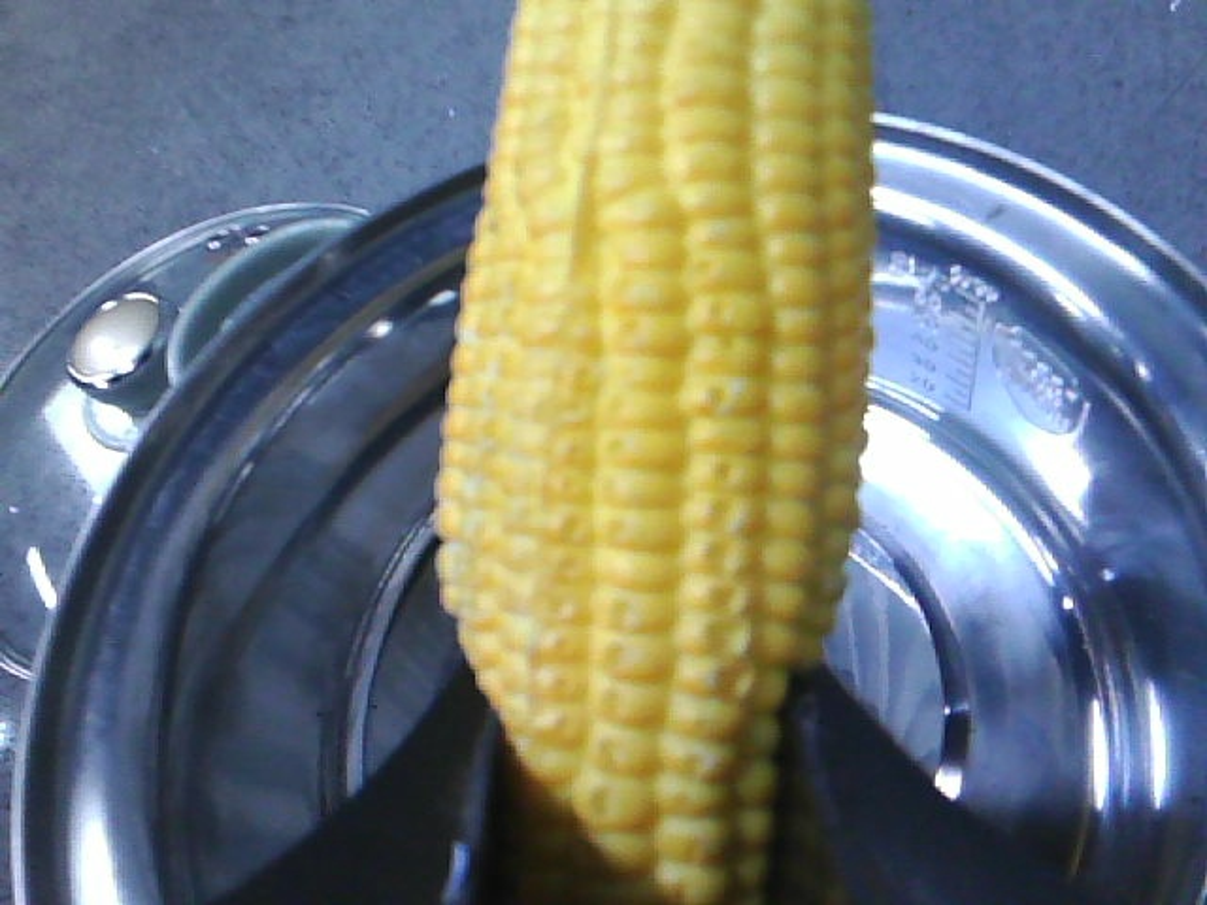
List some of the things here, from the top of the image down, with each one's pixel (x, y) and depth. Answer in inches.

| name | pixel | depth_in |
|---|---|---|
| metal pot lid | [76, 402] | 16.2 |
| metal pot lid | [246, 628] | 8.7 |

